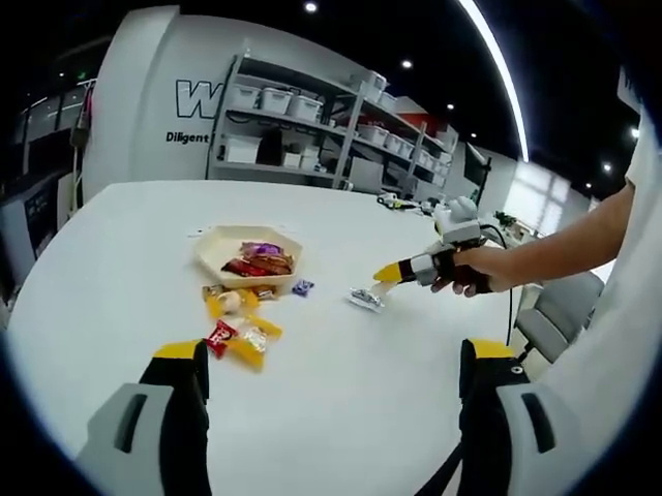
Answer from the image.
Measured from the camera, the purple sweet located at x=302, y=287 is 369 millimetres away.
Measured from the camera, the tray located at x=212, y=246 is 396 millimetres away.
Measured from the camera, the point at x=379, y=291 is 356 millimetres away.
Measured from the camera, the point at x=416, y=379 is 246 millimetres away.
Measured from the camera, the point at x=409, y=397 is 218 millimetres away.
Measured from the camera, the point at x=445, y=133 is 4087 millimetres away.
